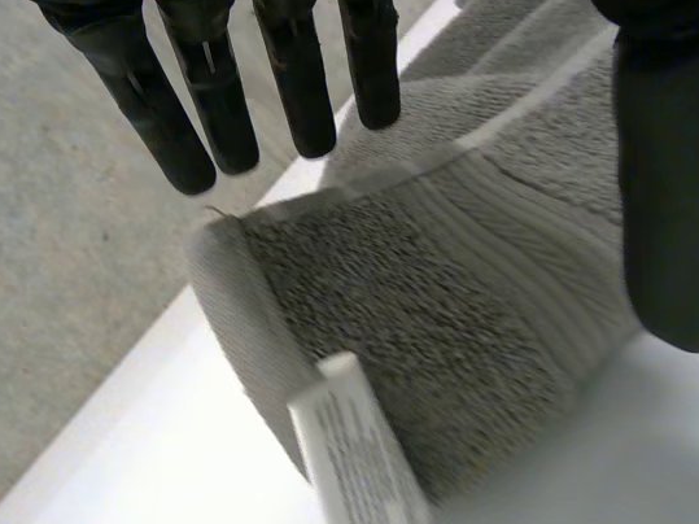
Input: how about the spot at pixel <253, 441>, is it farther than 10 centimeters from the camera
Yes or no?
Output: yes
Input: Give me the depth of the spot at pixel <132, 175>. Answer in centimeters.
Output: It's 56.9 centimeters away.
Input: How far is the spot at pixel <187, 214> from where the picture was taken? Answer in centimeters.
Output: The camera is 59.8 centimeters from the spot at pixel <187, 214>.
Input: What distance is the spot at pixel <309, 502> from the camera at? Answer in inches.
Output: Estimated at 7.8 inches.
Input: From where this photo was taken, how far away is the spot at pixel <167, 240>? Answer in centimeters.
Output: I'd estimate 59.1 centimeters.
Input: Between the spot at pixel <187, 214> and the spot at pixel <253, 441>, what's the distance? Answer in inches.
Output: It's about 15.6 inches.
